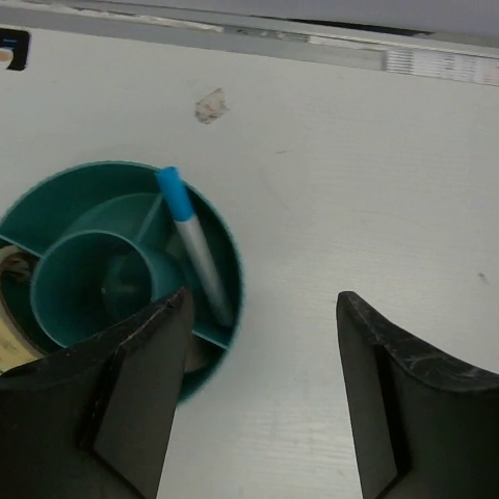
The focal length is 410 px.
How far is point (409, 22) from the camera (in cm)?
36.6
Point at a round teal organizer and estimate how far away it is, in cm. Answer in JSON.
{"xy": [83, 207], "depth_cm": 26.4}
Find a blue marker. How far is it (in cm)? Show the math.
Pixel: (174, 189)
Edges: (165, 168), (228, 325)
Apparent size = √((228 − 165)² + (325 − 168)²) = 169 px
Real size ≈ 10.2 cm
Distance from the camera = focal length × real size ÷ apparent size = 410 × 10.2 ÷ 169 = 24.7 cm
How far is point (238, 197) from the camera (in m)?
0.333
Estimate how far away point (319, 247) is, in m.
0.333
